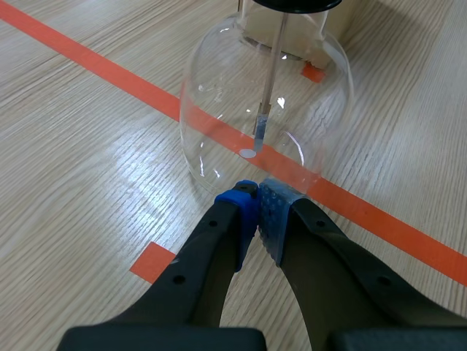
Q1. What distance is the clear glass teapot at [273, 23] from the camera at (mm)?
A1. 106 millimeters.

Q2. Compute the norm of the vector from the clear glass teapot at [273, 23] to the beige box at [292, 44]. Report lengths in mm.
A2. 12 millimeters.

